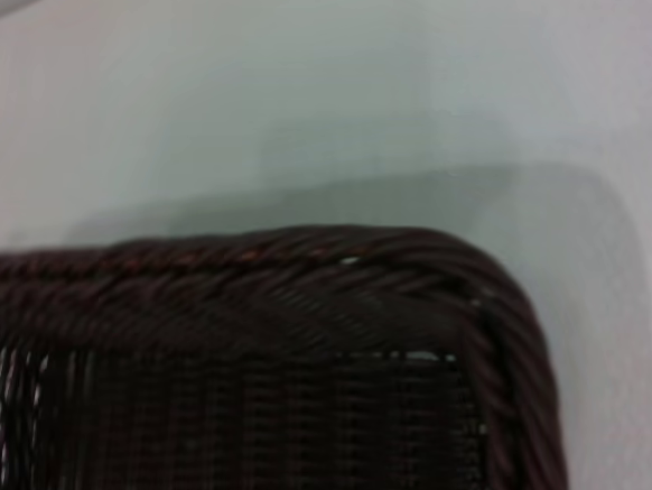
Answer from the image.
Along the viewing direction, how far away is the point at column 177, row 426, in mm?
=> 301 mm
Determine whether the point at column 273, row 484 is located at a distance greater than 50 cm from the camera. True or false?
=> False
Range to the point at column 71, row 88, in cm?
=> 39.0 cm
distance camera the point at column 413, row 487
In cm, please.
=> 24.9 cm
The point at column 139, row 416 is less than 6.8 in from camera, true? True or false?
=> False
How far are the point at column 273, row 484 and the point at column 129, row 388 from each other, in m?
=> 0.088 m
